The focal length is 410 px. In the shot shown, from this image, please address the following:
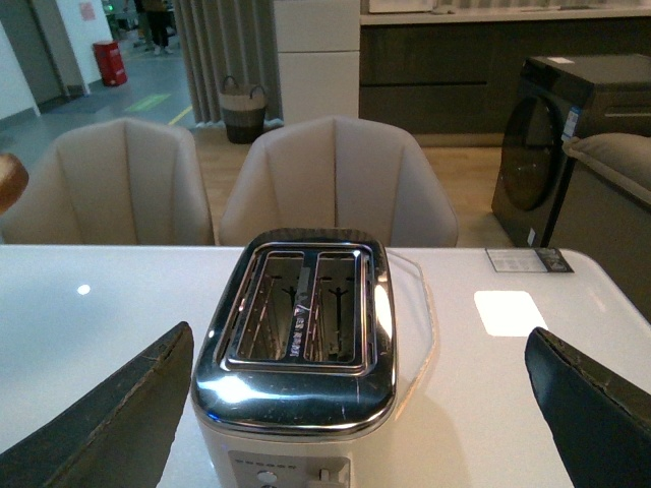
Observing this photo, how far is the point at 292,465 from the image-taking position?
0.283m

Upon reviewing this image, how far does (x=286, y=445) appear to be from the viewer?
0.890ft

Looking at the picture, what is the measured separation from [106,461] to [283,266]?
35.9 centimetres

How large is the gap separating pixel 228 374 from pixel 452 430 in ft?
0.983

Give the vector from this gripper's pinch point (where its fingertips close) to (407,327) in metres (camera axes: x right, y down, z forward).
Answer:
(0.113, 0.095, 0.501)

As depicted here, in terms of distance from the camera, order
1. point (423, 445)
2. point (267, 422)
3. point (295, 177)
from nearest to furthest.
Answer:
point (267, 422), point (423, 445), point (295, 177)

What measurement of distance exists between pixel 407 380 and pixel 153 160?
74.7 centimetres

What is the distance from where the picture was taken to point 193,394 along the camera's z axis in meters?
0.290

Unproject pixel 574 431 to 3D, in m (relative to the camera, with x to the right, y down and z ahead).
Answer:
(0.052, 0.038, 0.083)

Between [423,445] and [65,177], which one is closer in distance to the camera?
[423,445]

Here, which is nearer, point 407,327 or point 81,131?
point 407,327

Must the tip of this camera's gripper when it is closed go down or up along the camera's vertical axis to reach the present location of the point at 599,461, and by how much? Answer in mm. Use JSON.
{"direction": "down", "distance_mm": 18}

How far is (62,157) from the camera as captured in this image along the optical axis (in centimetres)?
94.2

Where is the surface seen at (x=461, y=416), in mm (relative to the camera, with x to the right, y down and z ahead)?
(161, 200, 480)

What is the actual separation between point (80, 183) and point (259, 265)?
771 mm

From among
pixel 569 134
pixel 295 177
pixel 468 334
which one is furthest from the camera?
pixel 569 134

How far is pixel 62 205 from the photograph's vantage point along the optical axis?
0.953 metres

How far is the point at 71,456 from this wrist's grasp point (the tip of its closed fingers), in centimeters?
6.2

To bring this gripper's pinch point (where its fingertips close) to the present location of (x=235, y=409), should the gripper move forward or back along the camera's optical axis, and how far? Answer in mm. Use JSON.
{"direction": "forward", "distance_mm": 174}

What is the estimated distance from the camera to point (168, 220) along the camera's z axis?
0.952m

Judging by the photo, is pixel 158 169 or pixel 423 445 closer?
pixel 423 445

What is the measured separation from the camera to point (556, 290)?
0.681 m

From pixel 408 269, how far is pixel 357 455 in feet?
1.577

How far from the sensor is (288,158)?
2.920 feet

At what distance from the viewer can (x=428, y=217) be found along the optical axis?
2.794 ft

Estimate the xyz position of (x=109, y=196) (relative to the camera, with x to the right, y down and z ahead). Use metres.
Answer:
(-0.521, -0.126, 0.968)

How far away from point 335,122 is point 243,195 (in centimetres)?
25.9
